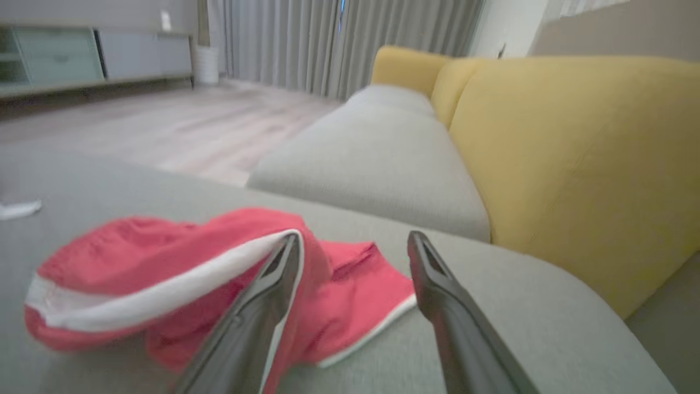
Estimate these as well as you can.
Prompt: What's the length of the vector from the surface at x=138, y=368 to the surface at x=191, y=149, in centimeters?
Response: About 149.6 cm

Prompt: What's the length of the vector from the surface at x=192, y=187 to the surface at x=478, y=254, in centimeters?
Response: About 43.5 cm

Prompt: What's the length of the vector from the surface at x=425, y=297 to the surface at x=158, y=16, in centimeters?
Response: About 347.3 cm

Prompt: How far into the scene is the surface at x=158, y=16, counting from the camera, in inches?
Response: About 93.9 in

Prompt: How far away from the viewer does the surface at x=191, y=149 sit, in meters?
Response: About 1.421 m

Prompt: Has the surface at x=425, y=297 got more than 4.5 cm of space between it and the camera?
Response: Yes

